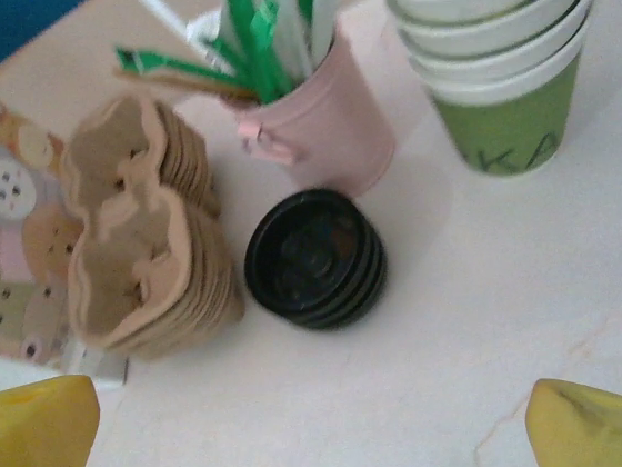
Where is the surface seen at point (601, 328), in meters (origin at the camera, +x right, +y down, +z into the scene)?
(0.156, 0.051, 0.233)

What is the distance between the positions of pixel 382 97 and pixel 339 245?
157 mm

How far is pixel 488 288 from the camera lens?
0.882 ft

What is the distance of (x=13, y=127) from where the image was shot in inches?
13.62

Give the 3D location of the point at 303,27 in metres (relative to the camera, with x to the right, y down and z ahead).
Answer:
(-0.004, -0.102, 0.218)

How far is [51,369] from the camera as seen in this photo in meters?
0.32

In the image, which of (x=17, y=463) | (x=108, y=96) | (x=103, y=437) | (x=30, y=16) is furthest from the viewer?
(x=108, y=96)

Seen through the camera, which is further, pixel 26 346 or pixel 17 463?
pixel 26 346

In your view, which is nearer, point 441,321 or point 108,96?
point 441,321

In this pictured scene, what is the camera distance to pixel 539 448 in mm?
90

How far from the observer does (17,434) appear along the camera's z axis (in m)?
0.07

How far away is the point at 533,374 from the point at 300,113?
200 mm

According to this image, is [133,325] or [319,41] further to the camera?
[133,325]

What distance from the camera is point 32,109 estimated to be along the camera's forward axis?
0.55 meters

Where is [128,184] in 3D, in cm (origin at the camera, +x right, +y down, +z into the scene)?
(-16.2, -4.4, 38.4)

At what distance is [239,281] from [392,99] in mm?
200

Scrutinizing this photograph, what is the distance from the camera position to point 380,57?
40.1 cm

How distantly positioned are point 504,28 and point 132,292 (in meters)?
0.29

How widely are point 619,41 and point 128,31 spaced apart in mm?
462

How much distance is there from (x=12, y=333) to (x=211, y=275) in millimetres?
145

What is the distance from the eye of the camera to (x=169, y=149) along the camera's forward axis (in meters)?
0.33

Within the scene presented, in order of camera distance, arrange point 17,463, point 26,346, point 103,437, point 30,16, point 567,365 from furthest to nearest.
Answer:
point 30,16 → point 103,437 → point 26,346 → point 567,365 → point 17,463

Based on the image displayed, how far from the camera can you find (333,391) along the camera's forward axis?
284 mm
